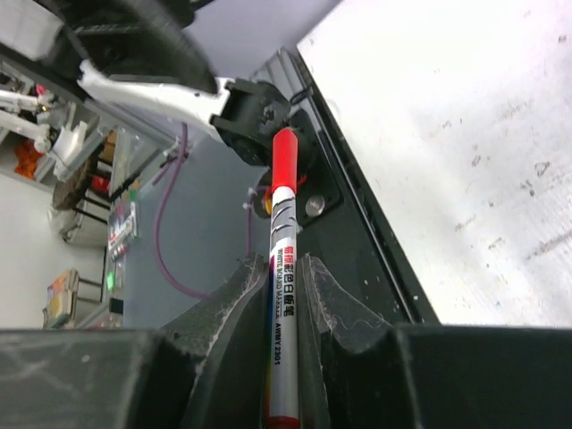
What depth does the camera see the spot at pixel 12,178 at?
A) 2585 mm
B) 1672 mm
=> A
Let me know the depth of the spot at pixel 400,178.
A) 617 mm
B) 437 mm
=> B
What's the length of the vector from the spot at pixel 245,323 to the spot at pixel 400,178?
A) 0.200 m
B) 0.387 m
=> B
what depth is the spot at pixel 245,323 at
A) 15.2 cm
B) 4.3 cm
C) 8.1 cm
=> C
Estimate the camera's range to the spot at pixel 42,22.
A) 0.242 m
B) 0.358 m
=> B
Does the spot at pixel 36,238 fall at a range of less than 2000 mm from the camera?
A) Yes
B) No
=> B
